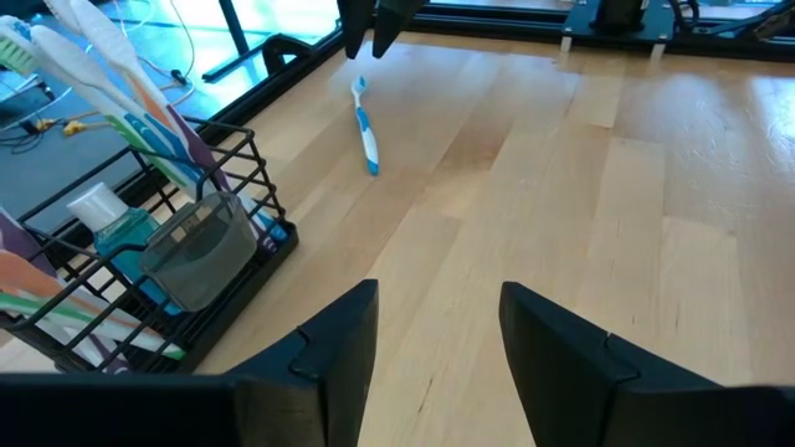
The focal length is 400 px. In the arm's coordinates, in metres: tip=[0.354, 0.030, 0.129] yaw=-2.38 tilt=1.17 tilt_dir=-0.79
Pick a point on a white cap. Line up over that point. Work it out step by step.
White cap: at (96, 206)
Spot straight below the gripper: below the picture
Offset right in the picture ≈ -0.188 m
Offset up in the picture ≈ 0.107 m
Picture right, in the arm's axes = (cos(yaw), sin(yaw)) = (cos(-2.38), sin(-2.38)) = (-0.724, -0.690)
Picture up, in the arm's axes = (-sin(yaw), cos(yaw)) = (0.690, -0.724)
Move = offset right × picture right + offset up × picture up = -0.188 × (-0.724, -0.690) + 0.107 × (0.690, -0.724) = (0.210, 0.052) m
Target = tip + move = (0.354, 0.030) + (0.210, 0.052) = (0.564, 0.082) m
Length of the move = √(0.210² + 0.052²) = 0.216 m
Lined up before moving (within 0.02 m)? 0.216 ≥ 0.02, so no
